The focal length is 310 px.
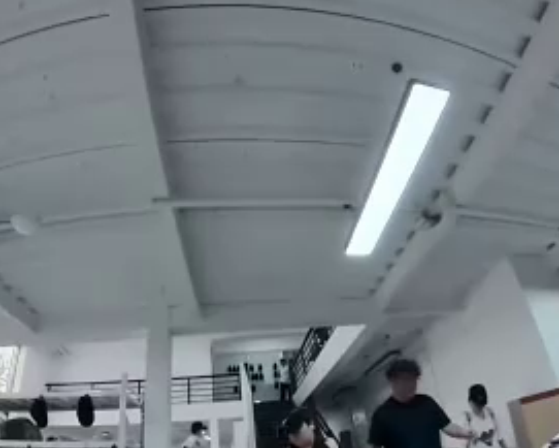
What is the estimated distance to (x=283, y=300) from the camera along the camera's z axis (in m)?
3.44

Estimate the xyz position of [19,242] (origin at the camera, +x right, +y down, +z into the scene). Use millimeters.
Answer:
(-2124, 4, 2188)

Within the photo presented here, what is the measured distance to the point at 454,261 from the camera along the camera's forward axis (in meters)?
3.14

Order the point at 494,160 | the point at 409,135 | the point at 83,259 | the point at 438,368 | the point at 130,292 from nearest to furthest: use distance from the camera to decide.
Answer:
1. the point at 409,135
2. the point at 494,160
3. the point at 83,259
4. the point at 130,292
5. the point at 438,368

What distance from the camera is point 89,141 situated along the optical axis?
5.821 ft

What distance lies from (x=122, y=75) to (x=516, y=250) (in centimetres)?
388.0

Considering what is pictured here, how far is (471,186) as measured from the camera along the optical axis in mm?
2140

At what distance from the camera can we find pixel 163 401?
246.4cm

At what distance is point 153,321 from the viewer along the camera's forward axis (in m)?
3.04

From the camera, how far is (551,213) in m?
2.68

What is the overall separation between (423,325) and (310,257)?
2.57m

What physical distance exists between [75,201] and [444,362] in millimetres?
4594

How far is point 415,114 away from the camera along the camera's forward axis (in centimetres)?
144.1

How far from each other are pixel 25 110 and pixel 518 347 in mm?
4529

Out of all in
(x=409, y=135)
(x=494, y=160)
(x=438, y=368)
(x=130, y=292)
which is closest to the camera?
(x=409, y=135)

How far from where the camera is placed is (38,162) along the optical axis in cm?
177.4

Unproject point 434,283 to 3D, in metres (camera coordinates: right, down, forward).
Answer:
(1.841, 0.624, 3.446)

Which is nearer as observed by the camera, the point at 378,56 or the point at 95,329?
the point at 378,56

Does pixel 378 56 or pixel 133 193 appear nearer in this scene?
pixel 378 56

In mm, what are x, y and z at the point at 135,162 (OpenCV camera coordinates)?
(-890, -422, 1940)

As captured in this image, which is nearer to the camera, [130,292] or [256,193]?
[256,193]

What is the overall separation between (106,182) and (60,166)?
0.31m

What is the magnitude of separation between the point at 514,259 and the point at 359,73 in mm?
2851
